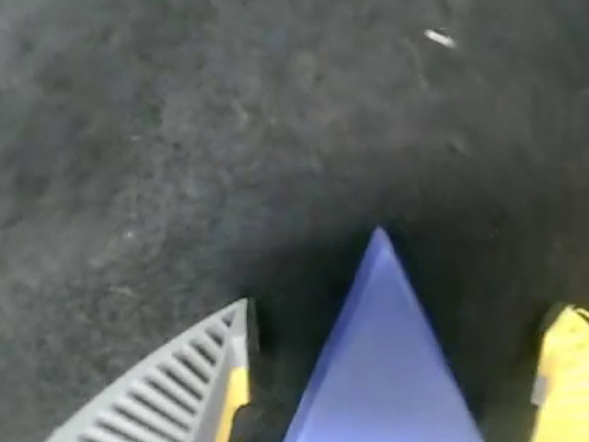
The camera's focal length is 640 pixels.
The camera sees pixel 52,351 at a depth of 4.6 inches.
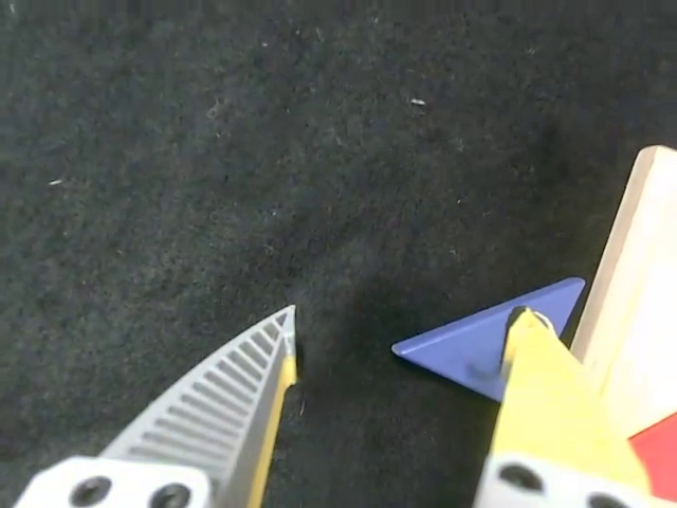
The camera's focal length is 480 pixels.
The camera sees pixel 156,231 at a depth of 5.9 inches.
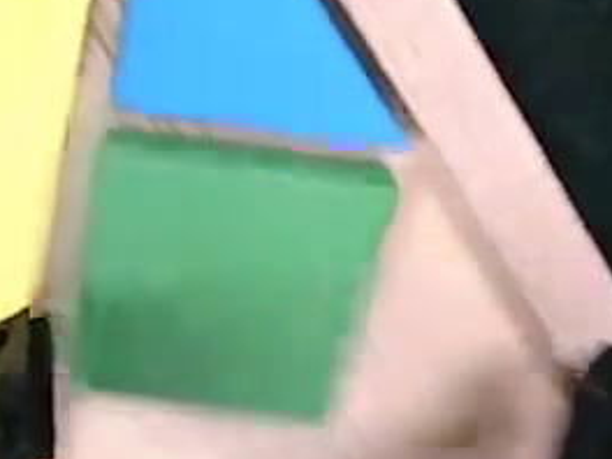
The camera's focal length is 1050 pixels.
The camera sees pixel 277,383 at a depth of 5.6 inches.
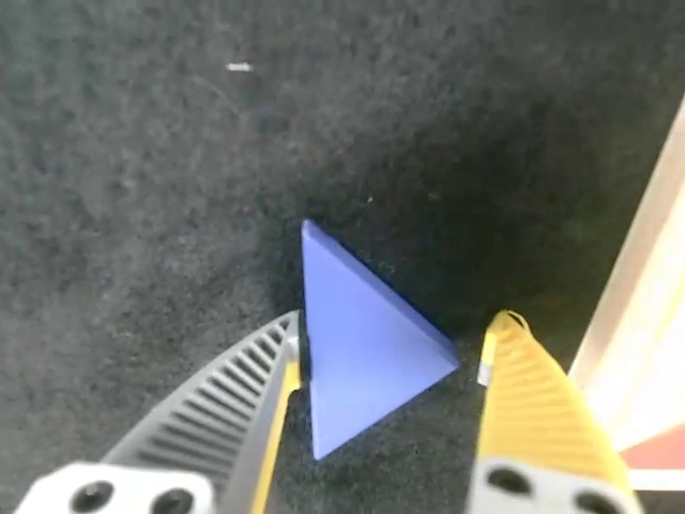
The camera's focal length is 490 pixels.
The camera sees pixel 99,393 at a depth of 4.8 inches.
